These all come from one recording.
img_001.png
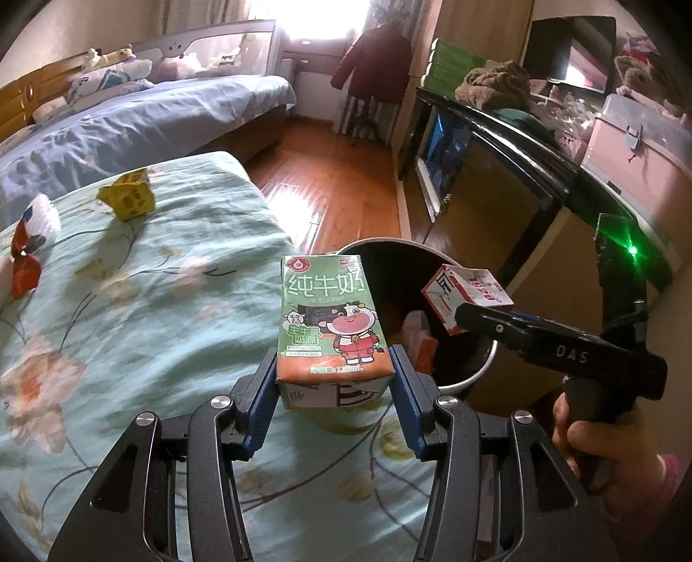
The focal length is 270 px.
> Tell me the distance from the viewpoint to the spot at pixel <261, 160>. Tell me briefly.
146.5 centimetres, roughly.
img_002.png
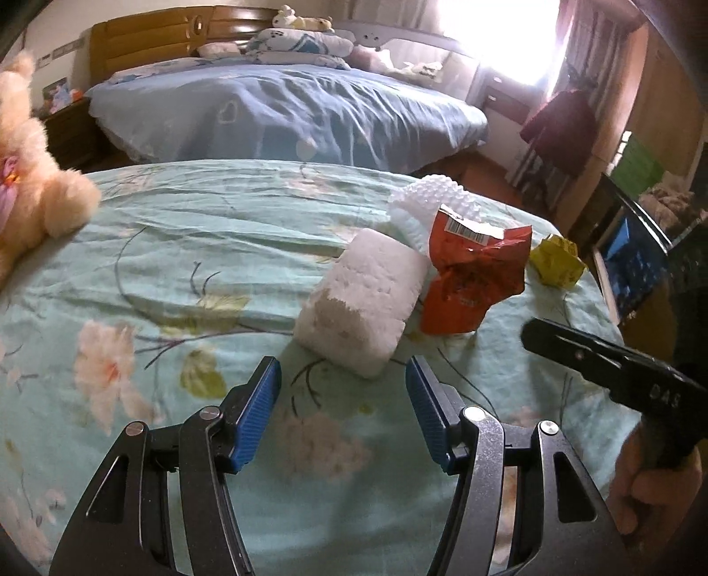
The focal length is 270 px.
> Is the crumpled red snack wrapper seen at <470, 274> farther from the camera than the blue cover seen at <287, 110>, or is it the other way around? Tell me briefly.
It would be the blue cover.
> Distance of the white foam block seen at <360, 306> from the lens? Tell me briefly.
Estimated at 12.5 centimetres.
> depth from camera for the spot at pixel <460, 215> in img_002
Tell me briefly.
Looks like 17.6 centimetres.
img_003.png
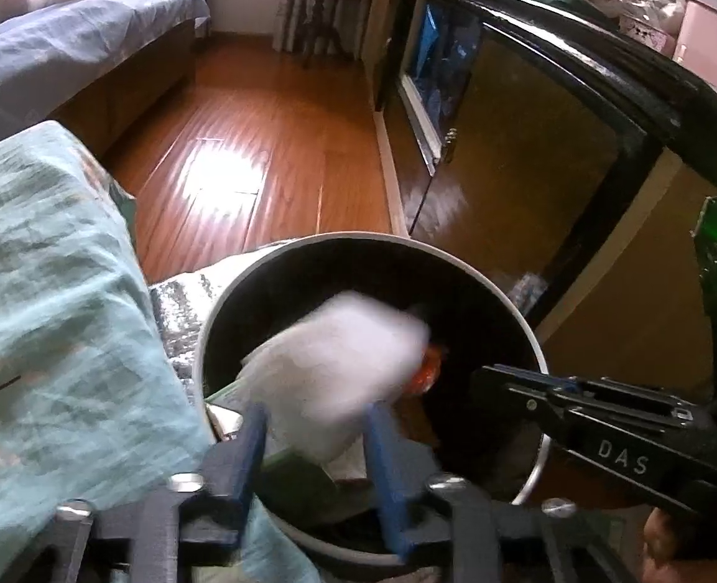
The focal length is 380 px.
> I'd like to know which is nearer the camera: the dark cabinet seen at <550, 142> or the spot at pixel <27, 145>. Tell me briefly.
Looks like the spot at pixel <27, 145>.
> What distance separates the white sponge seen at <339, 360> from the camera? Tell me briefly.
Its depth is about 12.2 centimetres.
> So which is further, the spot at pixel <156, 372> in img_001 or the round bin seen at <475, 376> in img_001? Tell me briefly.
My answer is the round bin seen at <475, 376> in img_001.
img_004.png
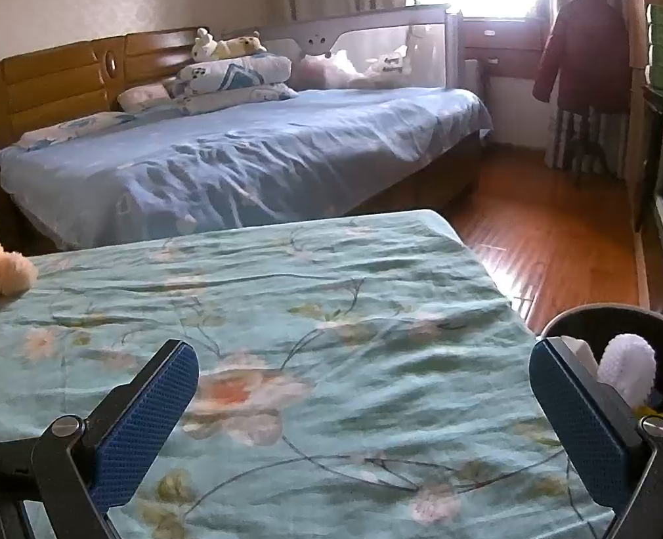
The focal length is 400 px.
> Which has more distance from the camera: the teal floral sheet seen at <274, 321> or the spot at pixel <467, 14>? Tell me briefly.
It's the spot at pixel <467, 14>.
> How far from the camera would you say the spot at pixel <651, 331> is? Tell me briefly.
Looks like 35.4 centimetres.
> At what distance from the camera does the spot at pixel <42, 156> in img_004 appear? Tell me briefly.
124.5 centimetres from the camera.
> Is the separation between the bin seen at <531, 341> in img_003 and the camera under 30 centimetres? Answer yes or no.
Yes
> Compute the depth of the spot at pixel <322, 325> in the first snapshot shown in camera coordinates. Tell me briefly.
The camera is 11.6 centimetres from the spot at pixel <322, 325> in the first snapshot shown.
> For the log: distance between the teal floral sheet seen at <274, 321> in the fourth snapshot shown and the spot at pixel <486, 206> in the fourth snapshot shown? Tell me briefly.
approx 164.3 centimetres
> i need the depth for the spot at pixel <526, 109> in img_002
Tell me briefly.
The depth is 157.1 centimetres.
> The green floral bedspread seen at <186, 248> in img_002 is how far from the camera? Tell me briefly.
16.5 centimetres from the camera.
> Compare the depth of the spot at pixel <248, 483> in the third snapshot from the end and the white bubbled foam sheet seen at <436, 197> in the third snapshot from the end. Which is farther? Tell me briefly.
the white bubbled foam sheet seen at <436, 197> in the third snapshot from the end
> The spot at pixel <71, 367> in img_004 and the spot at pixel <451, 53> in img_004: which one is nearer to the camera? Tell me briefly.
the spot at pixel <71, 367> in img_004
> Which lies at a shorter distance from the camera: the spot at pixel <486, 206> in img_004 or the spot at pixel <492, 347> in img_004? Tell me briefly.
The spot at pixel <492, 347> in img_004 sits closer.
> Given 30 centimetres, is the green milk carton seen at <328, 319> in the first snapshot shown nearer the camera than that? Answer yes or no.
Yes
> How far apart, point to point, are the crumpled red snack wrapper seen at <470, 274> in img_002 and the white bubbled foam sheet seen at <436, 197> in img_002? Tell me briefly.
Best guess: 6.4 centimetres.
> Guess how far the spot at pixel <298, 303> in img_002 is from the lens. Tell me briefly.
Estimated at 15.4 centimetres.
